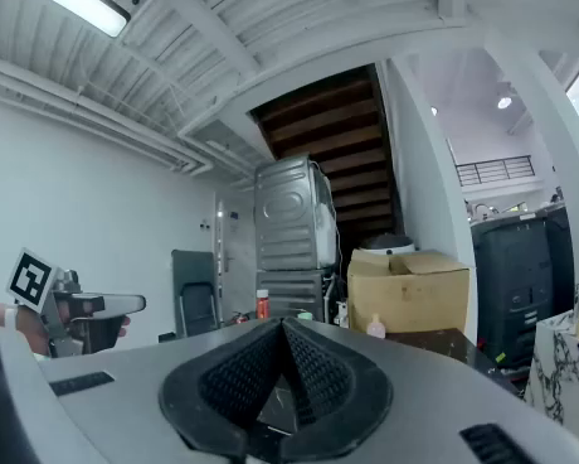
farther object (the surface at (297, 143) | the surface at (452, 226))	the surface at (297, 143)
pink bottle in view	yes
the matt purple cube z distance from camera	not in the image
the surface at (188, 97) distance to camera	1.5 meters
